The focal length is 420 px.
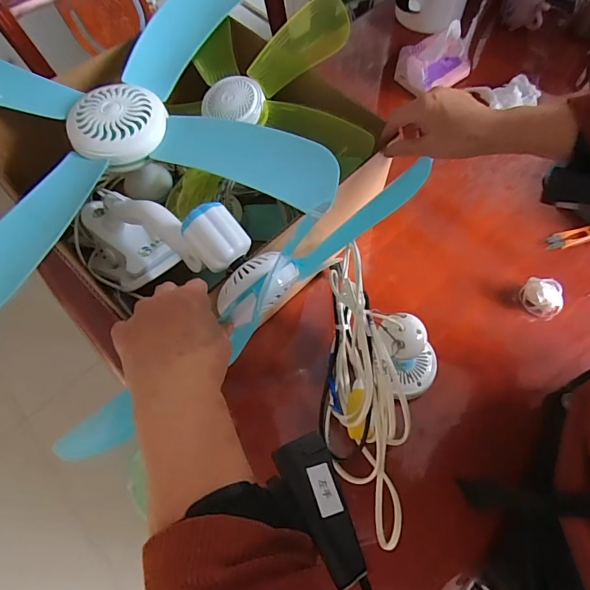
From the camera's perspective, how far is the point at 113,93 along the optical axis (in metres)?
0.481

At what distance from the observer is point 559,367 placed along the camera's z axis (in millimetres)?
565

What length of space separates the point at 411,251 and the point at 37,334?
1.129 meters

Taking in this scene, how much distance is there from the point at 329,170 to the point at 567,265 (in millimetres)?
407

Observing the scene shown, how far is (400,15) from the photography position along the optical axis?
82.2 cm

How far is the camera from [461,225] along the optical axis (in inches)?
26.04

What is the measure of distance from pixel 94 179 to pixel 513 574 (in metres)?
0.597

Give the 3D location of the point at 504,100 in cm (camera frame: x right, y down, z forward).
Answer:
(39.1, -36.4, 74.3)

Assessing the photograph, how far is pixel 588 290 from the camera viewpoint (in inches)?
22.95

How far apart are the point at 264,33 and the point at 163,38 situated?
1746 mm

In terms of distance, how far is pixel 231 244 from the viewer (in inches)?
15.30

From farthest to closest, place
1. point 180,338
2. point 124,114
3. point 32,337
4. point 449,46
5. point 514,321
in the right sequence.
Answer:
point 32,337 → point 449,46 → point 514,321 → point 124,114 → point 180,338

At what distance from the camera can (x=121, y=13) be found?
2.711 ft

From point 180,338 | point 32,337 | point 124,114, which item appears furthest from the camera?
point 32,337

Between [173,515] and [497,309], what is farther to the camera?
[497,309]

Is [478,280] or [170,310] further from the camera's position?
[478,280]

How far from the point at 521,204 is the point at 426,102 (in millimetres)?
337

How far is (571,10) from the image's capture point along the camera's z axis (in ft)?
2.555

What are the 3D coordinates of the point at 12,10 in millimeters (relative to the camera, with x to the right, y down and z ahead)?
(-488, -495, 699)

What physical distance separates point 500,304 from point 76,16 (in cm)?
90.6

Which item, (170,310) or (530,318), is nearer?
(170,310)

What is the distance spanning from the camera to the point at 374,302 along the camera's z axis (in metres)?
0.608

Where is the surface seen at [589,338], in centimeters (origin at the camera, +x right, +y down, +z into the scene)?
(39.4, 5.6, 55.4)
